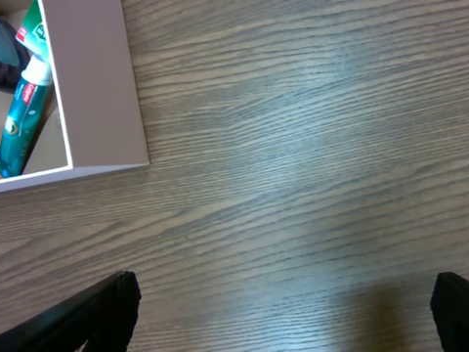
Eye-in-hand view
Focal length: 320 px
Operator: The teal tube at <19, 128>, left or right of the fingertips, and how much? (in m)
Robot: Left by 0.259 meters
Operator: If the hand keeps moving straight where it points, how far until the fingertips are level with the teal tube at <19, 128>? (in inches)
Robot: 8.9 inches
